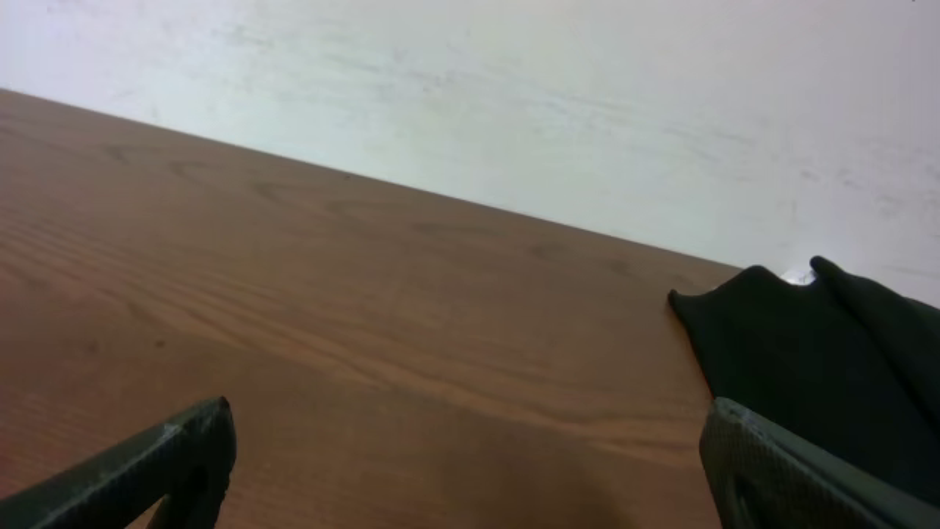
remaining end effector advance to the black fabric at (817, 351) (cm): 25
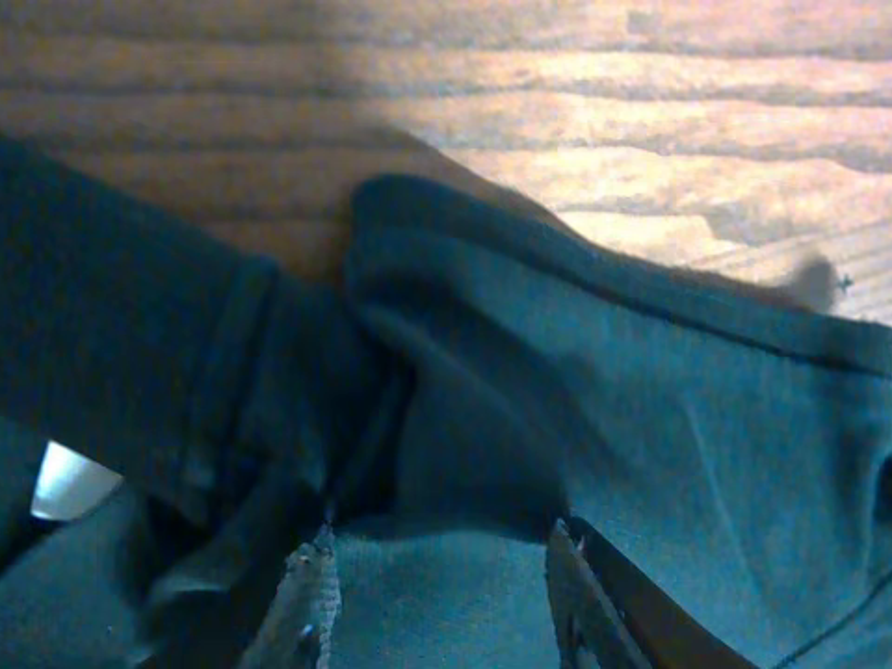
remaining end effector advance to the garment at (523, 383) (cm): 5
